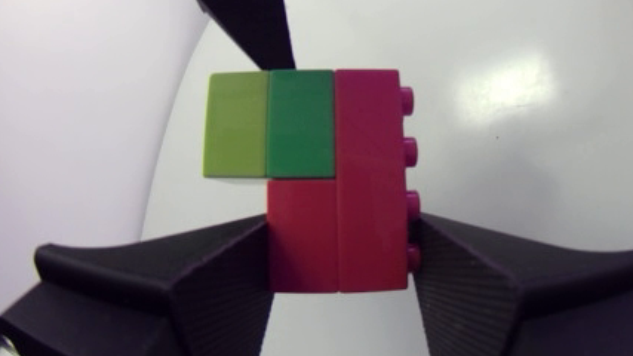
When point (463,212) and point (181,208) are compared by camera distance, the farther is point (181,208).
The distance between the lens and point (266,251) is 82 mm.
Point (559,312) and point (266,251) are 65 mm apart.
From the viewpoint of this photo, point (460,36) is 246 mm away.
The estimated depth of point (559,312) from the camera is 34 mm.
